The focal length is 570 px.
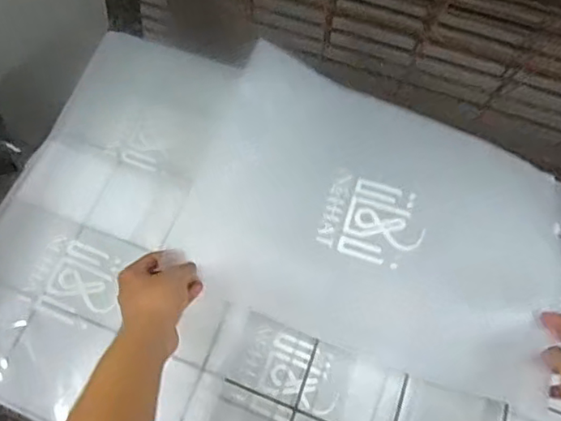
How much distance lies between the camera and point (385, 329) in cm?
63.8

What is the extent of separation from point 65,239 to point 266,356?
26.7 cm

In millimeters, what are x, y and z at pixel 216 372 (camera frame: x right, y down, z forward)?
(-70, 172, 615)

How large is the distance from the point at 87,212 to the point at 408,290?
1.239 feet

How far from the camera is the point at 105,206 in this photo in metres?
0.681

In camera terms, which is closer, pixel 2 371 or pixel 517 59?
pixel 2 371

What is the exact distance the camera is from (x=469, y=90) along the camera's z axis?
0.702m

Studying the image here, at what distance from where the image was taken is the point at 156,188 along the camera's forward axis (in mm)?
697

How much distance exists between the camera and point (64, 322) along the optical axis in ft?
2.005

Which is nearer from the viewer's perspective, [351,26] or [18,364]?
[18,364]

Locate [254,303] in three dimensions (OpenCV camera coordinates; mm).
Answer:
(-30, 104, 652)

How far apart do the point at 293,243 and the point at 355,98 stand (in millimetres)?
185

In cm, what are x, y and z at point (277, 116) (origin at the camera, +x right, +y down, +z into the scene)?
(-0.4, -10.9, 66.7)

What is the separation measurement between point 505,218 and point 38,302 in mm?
519

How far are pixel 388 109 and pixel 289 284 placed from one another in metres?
0.232

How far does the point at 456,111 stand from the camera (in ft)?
2.387

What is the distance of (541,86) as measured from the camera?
66.5 centimetres

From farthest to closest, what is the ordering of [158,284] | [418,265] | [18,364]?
[418,265] > [18,364] > [158,284]

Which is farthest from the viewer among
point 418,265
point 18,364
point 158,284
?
point 418,265

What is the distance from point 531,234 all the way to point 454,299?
11.2cm

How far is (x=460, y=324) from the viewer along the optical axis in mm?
639

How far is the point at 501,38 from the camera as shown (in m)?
0.634

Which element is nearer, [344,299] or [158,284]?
[158,284]
